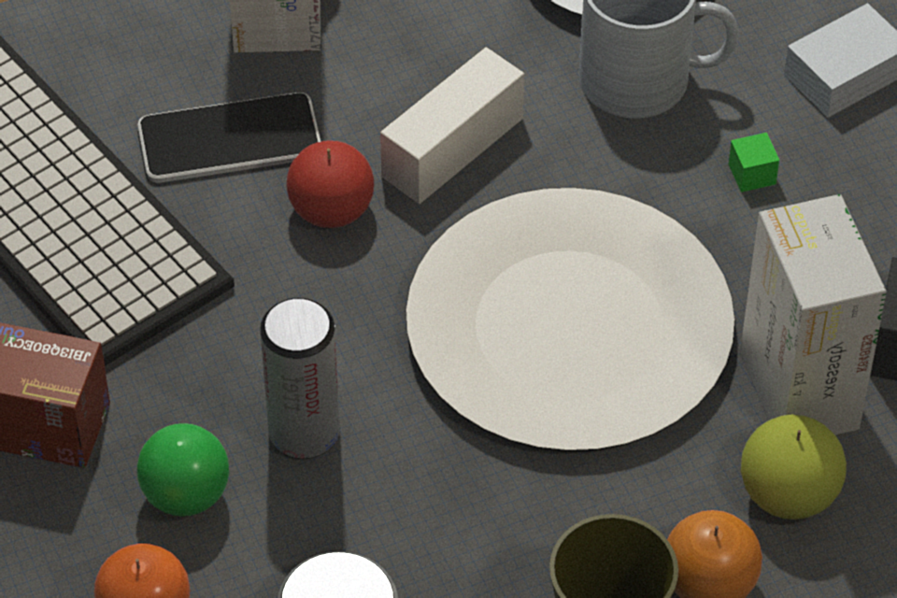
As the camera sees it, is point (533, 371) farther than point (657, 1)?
No

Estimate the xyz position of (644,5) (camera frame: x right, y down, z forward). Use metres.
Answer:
(0.160, -0.239, 2.385)

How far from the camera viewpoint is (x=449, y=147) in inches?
90.40

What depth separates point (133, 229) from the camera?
2.276 meters

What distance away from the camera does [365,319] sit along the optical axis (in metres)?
2.243

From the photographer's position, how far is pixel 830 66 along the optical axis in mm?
2354

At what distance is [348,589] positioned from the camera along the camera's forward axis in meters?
2.055

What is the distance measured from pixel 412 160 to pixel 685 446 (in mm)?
315

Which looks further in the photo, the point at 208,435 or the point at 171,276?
the point at 171,276

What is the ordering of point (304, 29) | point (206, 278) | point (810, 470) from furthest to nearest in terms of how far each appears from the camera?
point (304, 29)
point (206, 278)
point (810, 470)

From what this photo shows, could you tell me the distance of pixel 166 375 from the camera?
2211mm

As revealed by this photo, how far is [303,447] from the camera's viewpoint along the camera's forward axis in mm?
2147

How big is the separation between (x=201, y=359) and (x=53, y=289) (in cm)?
12.8

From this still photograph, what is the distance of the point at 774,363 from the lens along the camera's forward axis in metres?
2.138

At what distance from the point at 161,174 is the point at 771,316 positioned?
20.32 inches

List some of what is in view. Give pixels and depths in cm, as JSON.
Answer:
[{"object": "can", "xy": [300, 377], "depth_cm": 207.9}, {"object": "ball", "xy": [182, 469], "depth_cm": 208.5}]

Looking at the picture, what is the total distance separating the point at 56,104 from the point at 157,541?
421 millimetres

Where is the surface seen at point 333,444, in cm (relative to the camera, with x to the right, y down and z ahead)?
(-8.5, 10.7, 216.5)
